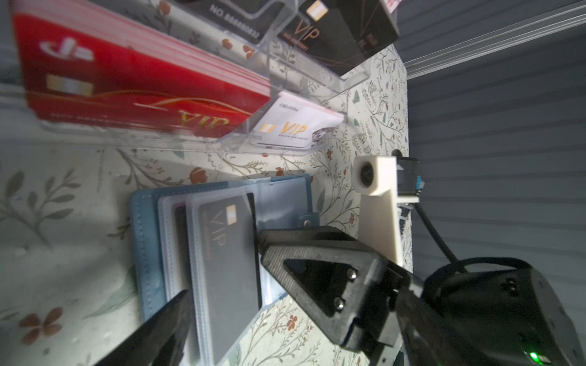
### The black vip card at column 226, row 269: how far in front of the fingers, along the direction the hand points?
Looks like 3 cm.

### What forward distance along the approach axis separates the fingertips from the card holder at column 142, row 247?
2 cm along the approach axis.

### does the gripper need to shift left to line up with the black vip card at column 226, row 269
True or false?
True.

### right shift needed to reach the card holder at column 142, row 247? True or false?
False.

